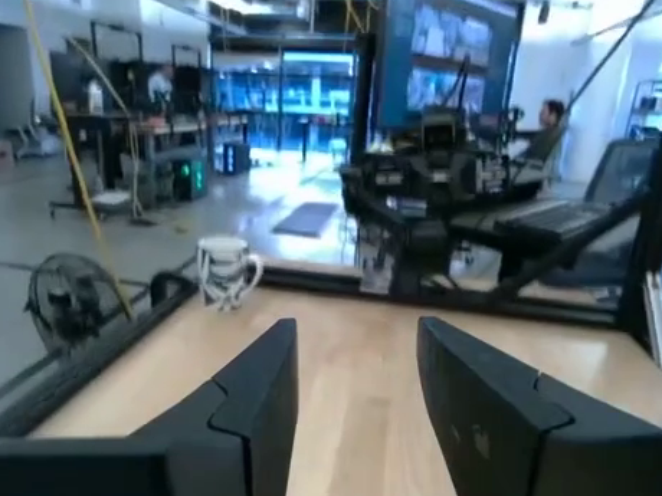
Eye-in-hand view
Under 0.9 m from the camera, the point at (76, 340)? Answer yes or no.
no
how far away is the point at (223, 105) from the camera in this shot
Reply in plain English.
Approximately 5.36 m.
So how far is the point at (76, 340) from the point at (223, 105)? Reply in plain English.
Looks like 4.10 m.
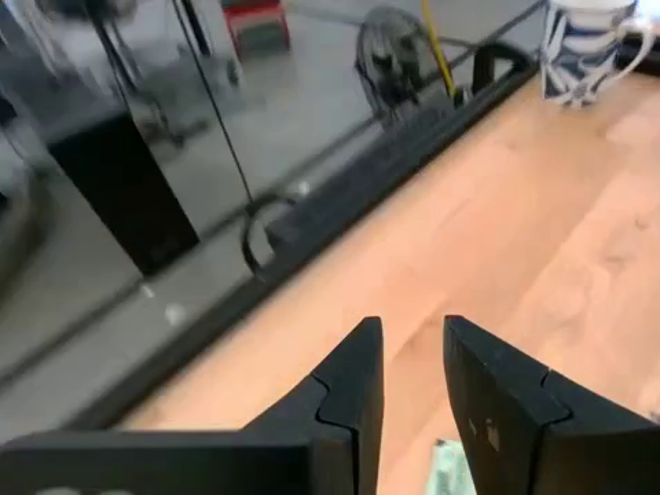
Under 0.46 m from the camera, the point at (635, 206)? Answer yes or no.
yes
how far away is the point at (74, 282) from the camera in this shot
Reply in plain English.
Approximately 1.75 m.
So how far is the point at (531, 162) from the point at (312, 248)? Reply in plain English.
Looks like 0.23 m.
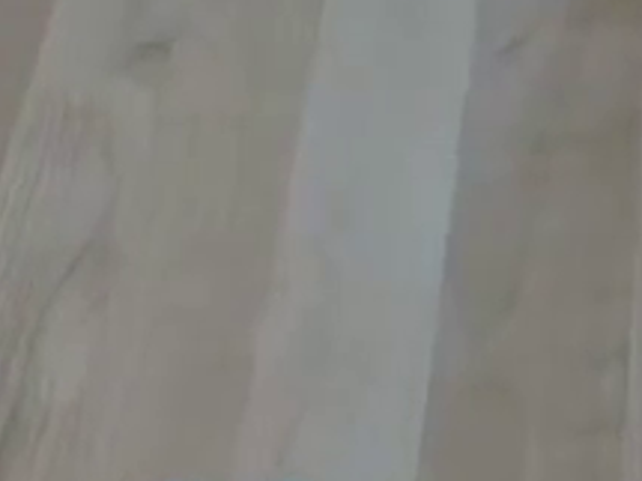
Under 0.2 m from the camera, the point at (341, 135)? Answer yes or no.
no
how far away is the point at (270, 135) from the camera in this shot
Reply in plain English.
Approximately 0.29 m.
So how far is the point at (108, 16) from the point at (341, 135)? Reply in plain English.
Looks like 0.09 m.
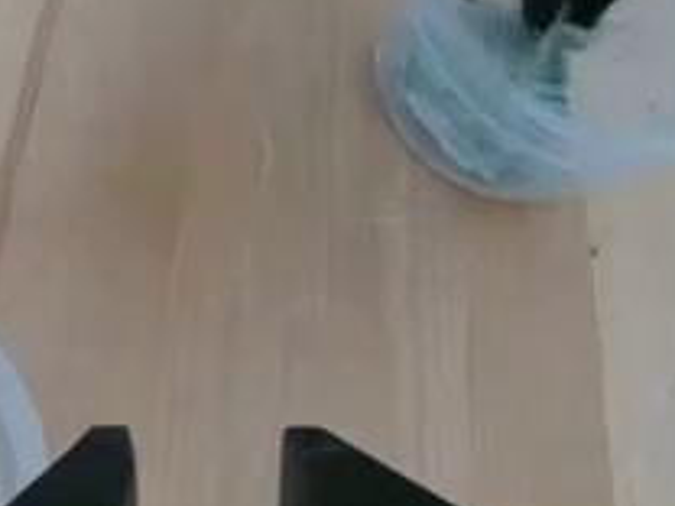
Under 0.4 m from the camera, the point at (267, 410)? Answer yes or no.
yes
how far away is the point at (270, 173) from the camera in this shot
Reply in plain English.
Approximately 0.32 m.
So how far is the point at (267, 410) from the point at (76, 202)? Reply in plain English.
Looks like 0.08 m.
